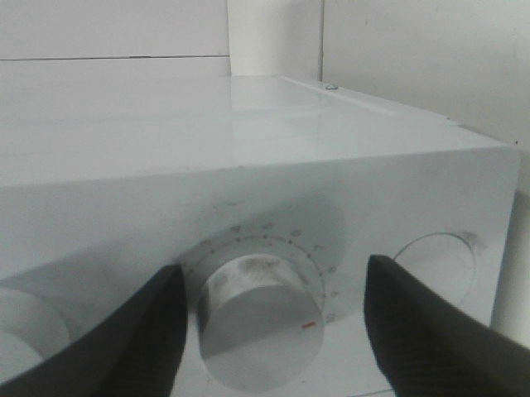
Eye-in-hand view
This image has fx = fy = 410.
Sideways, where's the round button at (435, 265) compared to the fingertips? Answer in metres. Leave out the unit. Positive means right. 0.056
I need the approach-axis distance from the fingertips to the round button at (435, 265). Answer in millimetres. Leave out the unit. 17
